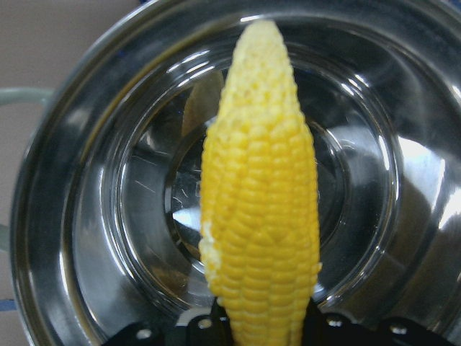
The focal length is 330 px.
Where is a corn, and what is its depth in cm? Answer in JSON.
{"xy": [258, 245], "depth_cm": 10.7}
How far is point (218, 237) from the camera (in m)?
0.111
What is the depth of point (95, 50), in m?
0.119
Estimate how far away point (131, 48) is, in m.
0.125
